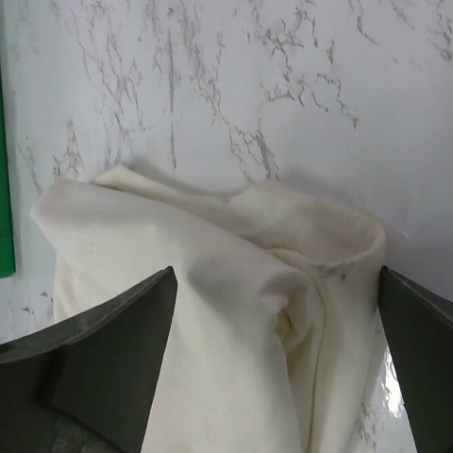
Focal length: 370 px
In the camera image, if the gripper moves a little to the left, is it moving toward or away from the marble at pixel (432,113)?
Away from

If the arm reached for the image centre instead of the marble at pixel (432,113), which way would it need to shift to reach the marble at pixel (432,113), right or left?
Right

